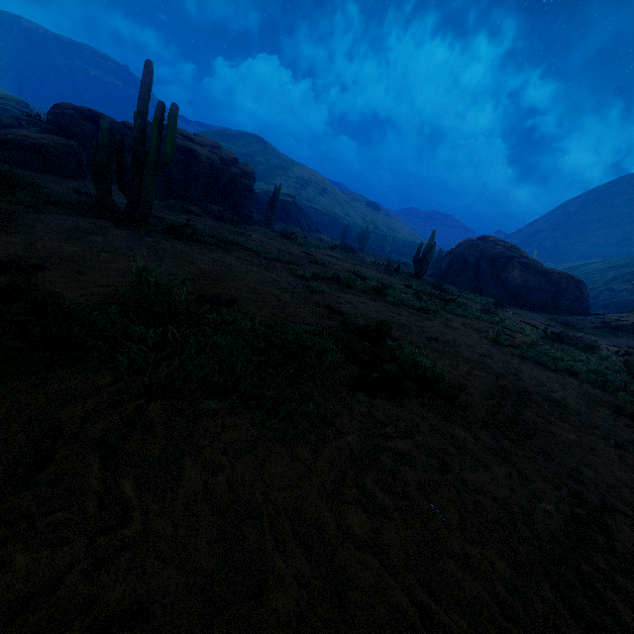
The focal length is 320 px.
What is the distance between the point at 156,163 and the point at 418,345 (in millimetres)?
7802

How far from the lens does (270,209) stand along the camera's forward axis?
25.2m

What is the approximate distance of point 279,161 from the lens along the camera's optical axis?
76.2 meters

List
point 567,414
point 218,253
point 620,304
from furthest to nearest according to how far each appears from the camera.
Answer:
point 620,304
point 218,253
point 567,414

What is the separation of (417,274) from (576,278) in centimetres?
1236

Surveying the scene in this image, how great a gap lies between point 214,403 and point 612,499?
3.18m

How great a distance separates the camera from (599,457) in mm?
3236

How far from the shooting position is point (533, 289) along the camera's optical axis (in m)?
22.4

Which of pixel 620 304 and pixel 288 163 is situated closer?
pixel 620 304

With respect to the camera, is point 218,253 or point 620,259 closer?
point 218,253

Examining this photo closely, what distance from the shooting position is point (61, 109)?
18.0m

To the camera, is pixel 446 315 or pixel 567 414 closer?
pixel 567 414

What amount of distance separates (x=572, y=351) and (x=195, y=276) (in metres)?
10.9

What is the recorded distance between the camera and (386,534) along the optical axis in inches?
62.9

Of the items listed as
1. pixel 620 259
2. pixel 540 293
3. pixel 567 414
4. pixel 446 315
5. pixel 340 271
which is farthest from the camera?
pixel 620 259

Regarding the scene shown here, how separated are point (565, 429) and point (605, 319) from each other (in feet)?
72.7

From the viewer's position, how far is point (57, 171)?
1316 centimetres

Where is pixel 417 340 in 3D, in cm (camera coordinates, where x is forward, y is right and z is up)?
(554, 176, -41)

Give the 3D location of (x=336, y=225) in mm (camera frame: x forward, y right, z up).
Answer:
(63656, 3879, 18401)

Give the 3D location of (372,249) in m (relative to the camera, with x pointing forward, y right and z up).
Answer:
(65.06, 11.49, 13.93)

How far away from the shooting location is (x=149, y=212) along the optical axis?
8453mm

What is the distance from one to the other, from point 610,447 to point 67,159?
1881 cm

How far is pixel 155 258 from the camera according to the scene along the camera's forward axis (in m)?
5.50
